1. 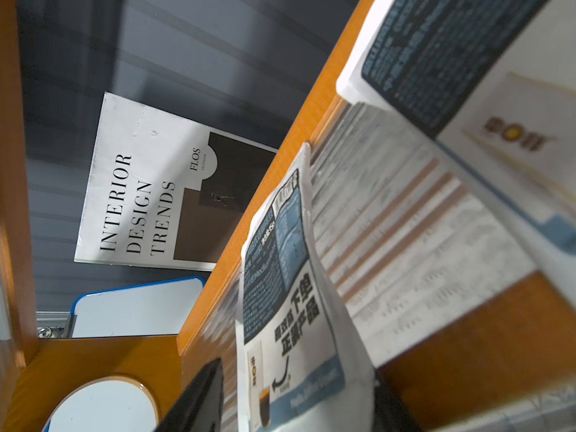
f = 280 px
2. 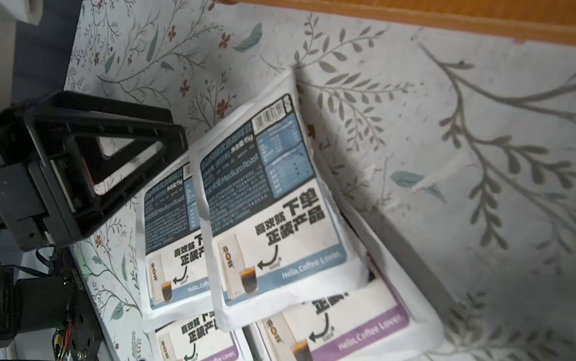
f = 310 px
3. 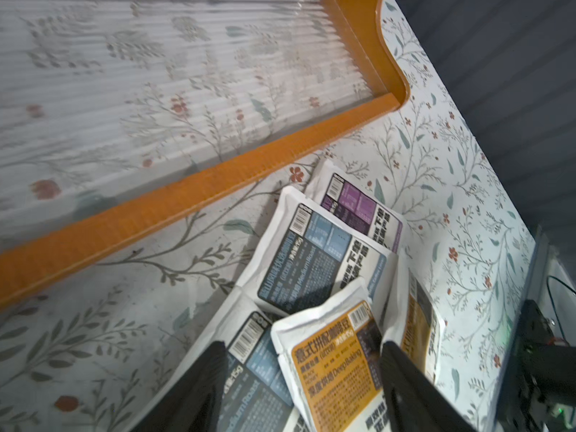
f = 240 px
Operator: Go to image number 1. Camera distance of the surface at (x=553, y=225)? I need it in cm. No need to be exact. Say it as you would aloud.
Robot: Six centimetres.
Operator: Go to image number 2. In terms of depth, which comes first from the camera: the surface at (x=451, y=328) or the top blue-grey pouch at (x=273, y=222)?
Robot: The surface at (x=451, y=328).
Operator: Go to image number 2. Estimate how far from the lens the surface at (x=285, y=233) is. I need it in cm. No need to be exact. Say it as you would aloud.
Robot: Sixteen centimetres.
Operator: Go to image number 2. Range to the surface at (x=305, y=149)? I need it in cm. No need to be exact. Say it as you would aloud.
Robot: Seventeen centimetres.
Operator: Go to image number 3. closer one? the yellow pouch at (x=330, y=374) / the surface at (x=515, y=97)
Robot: The yellow pouch at (x=330, y=374).
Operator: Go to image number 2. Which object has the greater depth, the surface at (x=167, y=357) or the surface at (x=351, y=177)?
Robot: The surface at (x=167, y=357).
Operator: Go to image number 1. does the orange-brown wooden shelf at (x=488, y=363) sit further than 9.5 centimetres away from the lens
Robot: No.
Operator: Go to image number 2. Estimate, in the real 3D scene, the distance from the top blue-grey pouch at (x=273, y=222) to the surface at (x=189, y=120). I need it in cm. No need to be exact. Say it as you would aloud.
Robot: Fourteen centimetres.
